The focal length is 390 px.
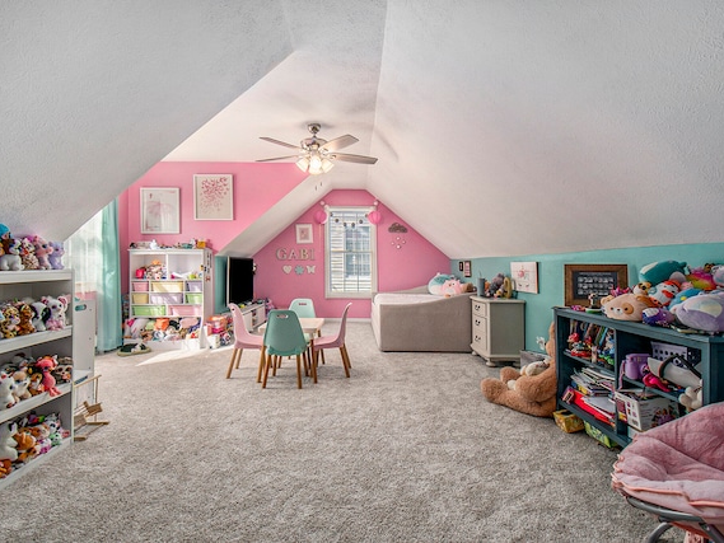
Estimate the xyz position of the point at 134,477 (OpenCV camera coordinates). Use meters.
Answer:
(-1.21, 1.09, 2.03)

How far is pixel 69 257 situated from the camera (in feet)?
14.8

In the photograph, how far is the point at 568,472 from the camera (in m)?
2.09

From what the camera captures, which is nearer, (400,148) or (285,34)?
(285,34)

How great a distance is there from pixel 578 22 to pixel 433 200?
10.9 ft

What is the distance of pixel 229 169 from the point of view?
5.38m

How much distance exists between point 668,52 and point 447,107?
1.39 metres

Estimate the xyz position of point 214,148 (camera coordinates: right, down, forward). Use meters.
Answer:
(-1.83, -1.53, 4.77)

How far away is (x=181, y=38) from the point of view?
179 cm

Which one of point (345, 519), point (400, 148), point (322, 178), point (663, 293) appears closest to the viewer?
point (345, 519)

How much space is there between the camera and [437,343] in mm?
4897

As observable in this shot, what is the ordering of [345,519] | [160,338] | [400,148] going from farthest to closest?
1. [160,338]
2. [400,148]
3. [345,519]

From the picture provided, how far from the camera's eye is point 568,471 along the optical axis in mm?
2099

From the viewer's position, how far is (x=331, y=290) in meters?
7.71

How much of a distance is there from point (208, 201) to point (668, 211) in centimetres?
500

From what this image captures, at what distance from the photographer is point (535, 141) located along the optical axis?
2341 millimetres

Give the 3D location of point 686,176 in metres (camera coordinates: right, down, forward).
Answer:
(1.47, -0.43, 1.80)

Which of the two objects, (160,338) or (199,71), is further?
(160,338)

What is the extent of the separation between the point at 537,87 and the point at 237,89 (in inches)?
69.8

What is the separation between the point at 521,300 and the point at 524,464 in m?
2.40

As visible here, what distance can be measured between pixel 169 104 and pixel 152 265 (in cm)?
364

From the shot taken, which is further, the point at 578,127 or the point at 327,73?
the point at 327,73

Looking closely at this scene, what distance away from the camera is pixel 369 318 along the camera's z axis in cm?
767
